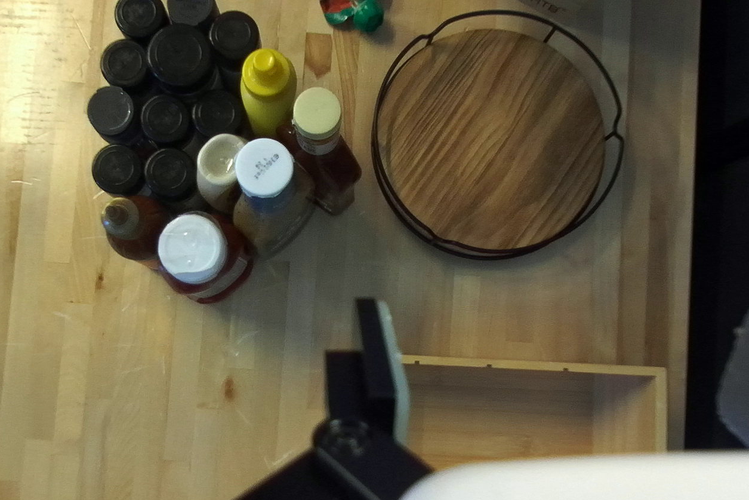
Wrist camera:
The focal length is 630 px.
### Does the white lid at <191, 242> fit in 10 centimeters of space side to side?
Yes

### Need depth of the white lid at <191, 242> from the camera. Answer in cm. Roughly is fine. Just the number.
49

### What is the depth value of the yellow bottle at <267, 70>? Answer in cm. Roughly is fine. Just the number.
50

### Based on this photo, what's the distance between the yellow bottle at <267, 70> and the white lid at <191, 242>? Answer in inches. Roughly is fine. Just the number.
6

